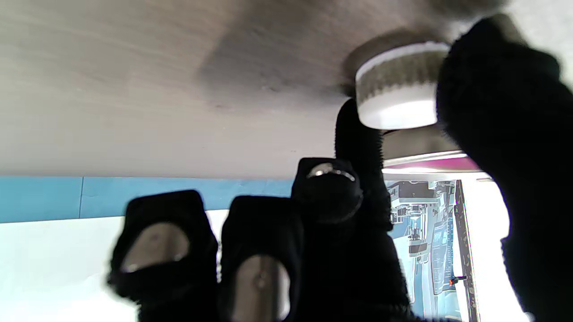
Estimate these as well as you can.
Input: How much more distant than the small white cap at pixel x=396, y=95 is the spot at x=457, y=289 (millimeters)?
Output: ~1073 millimetres
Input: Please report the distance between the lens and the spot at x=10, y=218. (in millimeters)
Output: ~346 millimetres
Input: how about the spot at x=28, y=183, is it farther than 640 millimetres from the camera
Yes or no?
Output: no
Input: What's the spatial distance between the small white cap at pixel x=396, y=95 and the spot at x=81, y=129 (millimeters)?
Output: ~156 millimetres
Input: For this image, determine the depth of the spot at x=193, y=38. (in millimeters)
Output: ~60 millimetres
